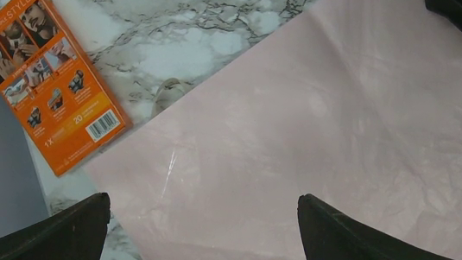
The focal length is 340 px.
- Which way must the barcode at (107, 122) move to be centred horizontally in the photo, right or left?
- right
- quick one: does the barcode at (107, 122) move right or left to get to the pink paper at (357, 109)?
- right
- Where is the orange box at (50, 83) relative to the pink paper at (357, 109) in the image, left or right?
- left
